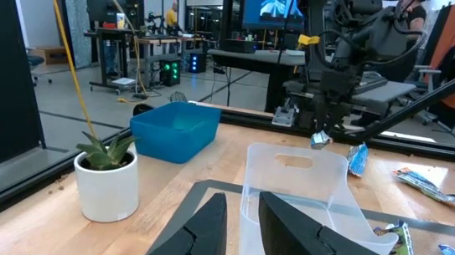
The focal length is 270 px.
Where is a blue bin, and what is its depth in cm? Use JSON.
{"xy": [184, 137], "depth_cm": 50.2}
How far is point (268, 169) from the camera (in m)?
0.420
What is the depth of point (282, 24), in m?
1.195
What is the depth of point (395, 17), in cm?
41.0
